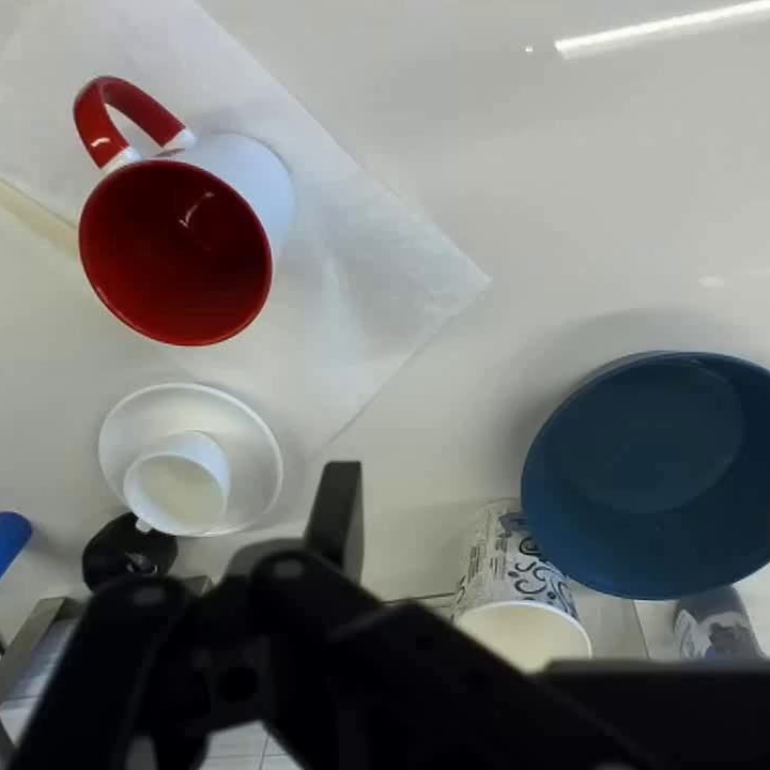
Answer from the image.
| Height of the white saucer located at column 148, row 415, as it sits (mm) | 23 |
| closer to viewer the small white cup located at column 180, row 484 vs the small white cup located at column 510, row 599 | small white cup located at column 510, row 599 |
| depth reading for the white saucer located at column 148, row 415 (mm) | 505 |
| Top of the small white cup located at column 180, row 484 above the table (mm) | 55 |
